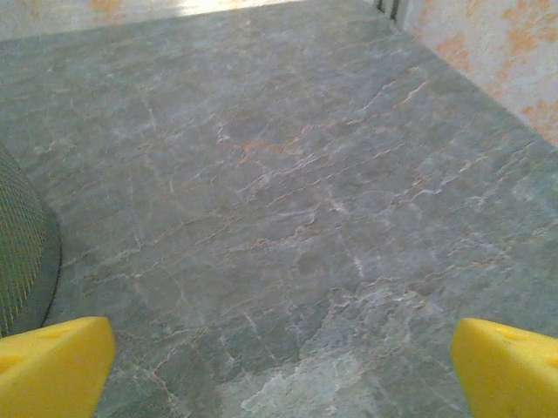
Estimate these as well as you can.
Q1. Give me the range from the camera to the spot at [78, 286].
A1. ~7 inches

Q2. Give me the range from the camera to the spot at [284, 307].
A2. ~6 inches

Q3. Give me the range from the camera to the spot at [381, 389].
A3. ~6 inches

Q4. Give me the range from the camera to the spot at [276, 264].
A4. ~7 inches

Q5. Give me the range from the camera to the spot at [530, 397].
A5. ~3 inches

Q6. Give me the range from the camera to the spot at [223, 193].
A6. ~8 inches

